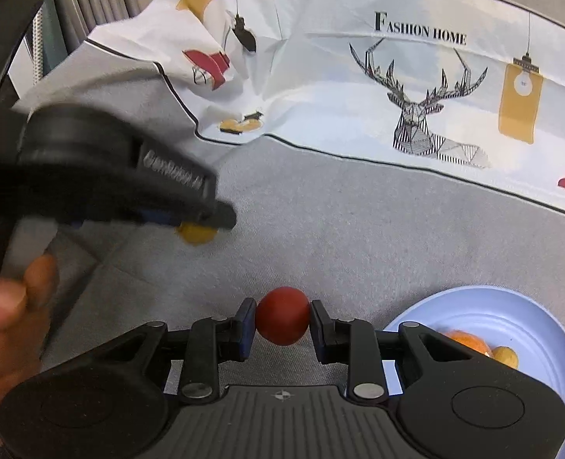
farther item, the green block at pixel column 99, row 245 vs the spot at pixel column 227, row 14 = not visible
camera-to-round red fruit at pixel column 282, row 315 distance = 0.13 meters
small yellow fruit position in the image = column 505, row 356
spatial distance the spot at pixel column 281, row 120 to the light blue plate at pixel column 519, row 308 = 0.33 meters
